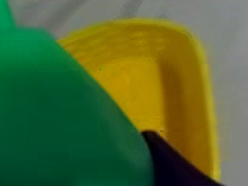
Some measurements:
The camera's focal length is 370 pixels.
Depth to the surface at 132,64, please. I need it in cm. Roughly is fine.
Estimated at 50cm.
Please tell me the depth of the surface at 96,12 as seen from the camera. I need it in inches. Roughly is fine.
It's about 21in away.
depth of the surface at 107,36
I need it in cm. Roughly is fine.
I'd say 43cm.
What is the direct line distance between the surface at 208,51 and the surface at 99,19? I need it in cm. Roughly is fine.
My estimate is 16cm.
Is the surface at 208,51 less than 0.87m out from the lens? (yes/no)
yes
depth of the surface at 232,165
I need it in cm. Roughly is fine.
Roughly 46cm.
